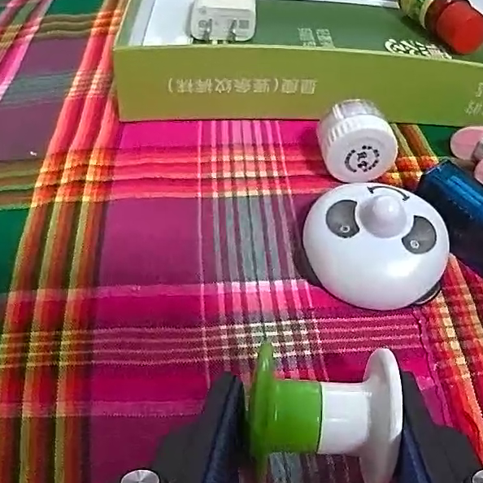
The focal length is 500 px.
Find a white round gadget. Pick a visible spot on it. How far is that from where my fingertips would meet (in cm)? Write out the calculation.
Where the fingertips would meet: pixel (308, 388), depth ~ 13.1 cm
White round gadget: pixel (376, 242), depth ~ 14.5 cm
Forward = object depth - fingertip depth = 14.5 - 13.1 = 1.4 cm
Right of the fingertips ~ 2.0 cm
Down from the fingertips ~ -3.9 cm
Distance = sqrt(forward**2 + right**2 + down**2) = sqrt(1.4**2 + 2.0**2 + (-3.9)**2) = 4.6 cm
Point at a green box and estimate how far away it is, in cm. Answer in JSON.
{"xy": [335, 36], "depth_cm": 25.8}
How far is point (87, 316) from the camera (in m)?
0.136
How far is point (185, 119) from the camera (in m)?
0.198
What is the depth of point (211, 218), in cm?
16.6
